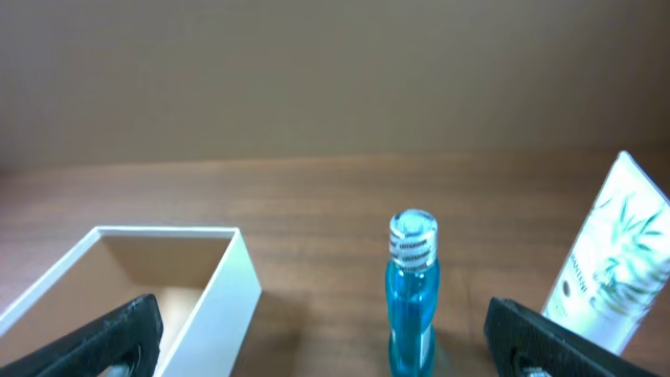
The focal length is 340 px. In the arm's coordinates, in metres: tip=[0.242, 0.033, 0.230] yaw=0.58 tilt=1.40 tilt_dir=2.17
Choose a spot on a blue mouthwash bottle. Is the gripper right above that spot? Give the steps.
Blue mouthwash bottle: at (412, 268)
Spot straight below the gripper: below the image
Gap right in the image ~ 0.042 m
Gap up in the image ~ 0.099 m
Image right, in the arm's axes = (cos(yaw), sin(yaw)) = (cos(0.58), sin(0.58)) = (0.836, 0.548)
Image up, in the arm's axes = (-sin(yaw), cos(yaw)) = (-0.548, 0.836)
Move = gap right * image right + gap up * image up = 0.042 * (0.836, 0.548) + 0.099 * (-0.548, 0.836) = (-0.019, 0.106) m
Target = tip + move = (0.242, 0.033) + (-0.019, 0.106) = (0.223, 0.139) m
Distance to move = sqrt((-0.019)**2 + 0.106**2) = 0.108 m
Lined up (within 0.02 m)? 0.108 >= 0.02, so no
